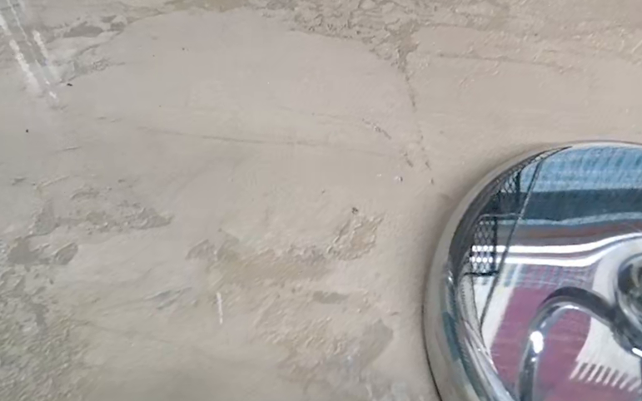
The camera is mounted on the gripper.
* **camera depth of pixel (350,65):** 29.0 centimetres
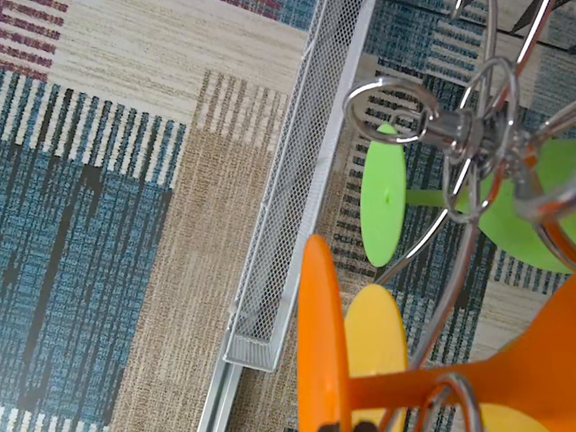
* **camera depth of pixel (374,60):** 55.5 centimetres
